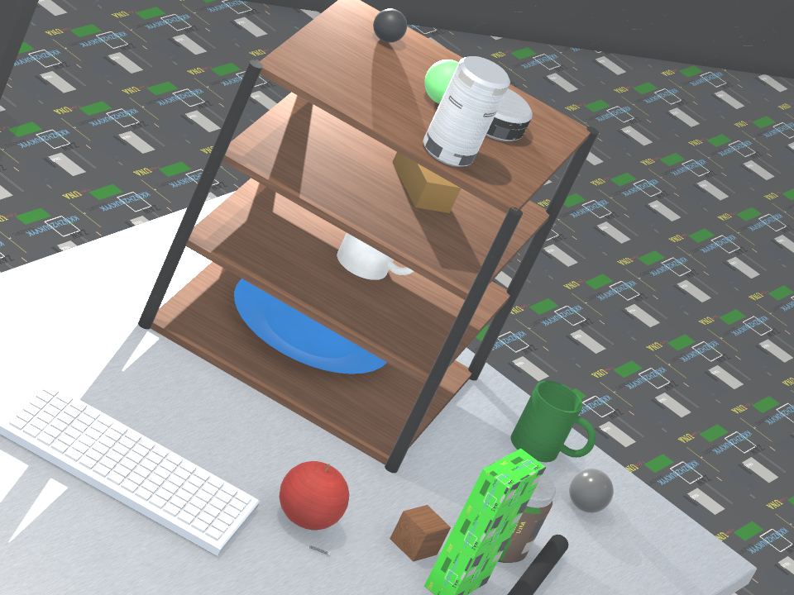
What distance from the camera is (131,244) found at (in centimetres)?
446.4

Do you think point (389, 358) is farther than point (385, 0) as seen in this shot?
No

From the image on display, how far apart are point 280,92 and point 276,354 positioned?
2.525m

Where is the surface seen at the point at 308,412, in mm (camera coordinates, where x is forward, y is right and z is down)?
(4276, -111, 145)

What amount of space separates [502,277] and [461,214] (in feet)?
7.479

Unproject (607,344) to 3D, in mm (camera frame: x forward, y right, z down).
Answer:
(6511, 402, 89)

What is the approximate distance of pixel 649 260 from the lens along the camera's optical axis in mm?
6859

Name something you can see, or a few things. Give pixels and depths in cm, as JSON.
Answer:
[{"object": "keyboard", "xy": [129, 467], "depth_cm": 401.4}, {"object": "can", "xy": [466, 111], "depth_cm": 405.5}]

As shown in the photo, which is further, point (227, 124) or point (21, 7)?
point (21, 7)

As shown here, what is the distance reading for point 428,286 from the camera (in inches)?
172.53

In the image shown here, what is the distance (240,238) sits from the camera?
14.101ft

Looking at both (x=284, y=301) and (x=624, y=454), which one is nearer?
(x=284, y=301)

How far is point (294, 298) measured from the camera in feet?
13.871

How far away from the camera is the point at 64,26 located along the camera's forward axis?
671.3 cm

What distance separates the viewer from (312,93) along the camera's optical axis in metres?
4.113

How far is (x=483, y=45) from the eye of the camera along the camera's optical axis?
7383 mm

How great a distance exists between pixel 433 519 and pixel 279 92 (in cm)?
281.0

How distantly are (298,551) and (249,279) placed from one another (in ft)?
1.263
